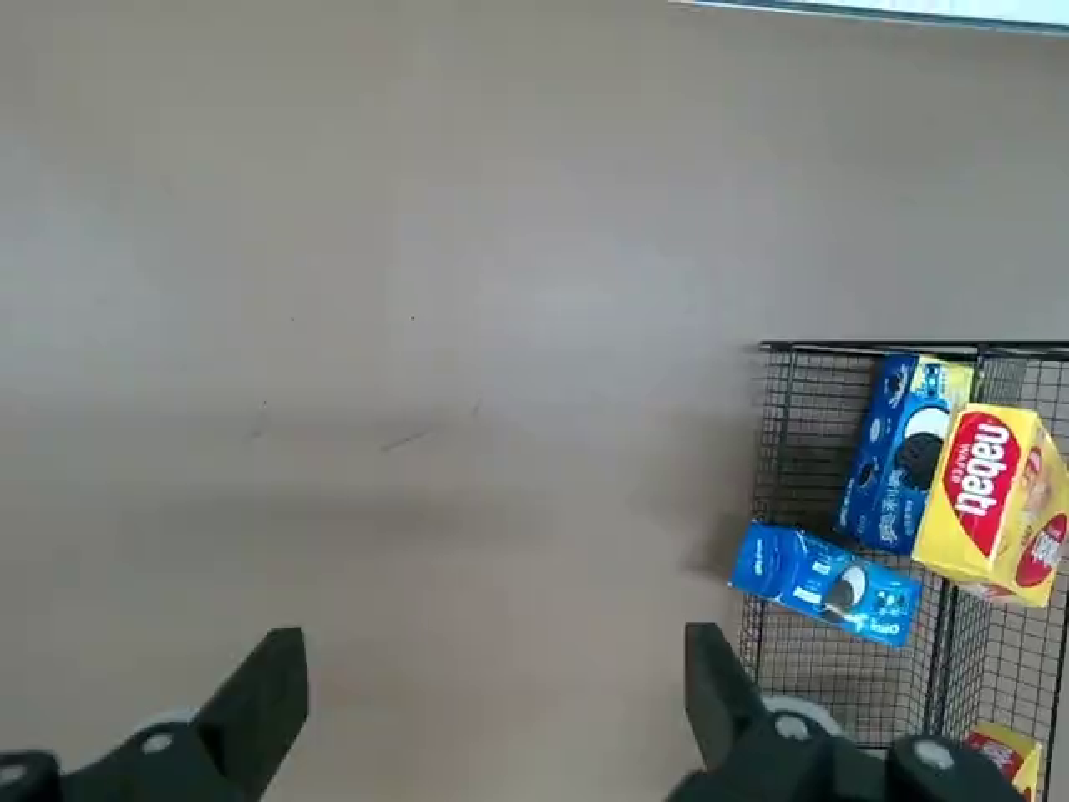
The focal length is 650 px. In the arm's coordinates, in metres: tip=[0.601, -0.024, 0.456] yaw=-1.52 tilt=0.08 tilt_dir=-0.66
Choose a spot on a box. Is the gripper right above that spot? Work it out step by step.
Box: at (789, 567)
Going straight down, the gripper lands at: (504, 436)
Error right in the image ≈ 0.219 m
Error up in the image ≈ -0.094 m
Image right, in the arm's axes = (cos(yaw), sin(yaw)) = (cos(-1.52), sin(-1.52)) = (0.051, -0.999)
Image up, in the arm's axes = (-sin(yaw), cos(yaw)) = (0.999, 0.051)
Move = error right · image right + error up · image up = 0.219 · (0.051, -0.999) + (-0.094) · (0.999, 0.051) = (-0.083, -0.224) m
Target = tip + move = (0.601, -0.024) + (-0.083, -0.224) = (0.518, -0.248) m
Length of the move = √((-0.083)² + (-0.224)²) = 0.239 m
Lined up (within 0.02 m)? 0.239 ≥ 0.02, so no
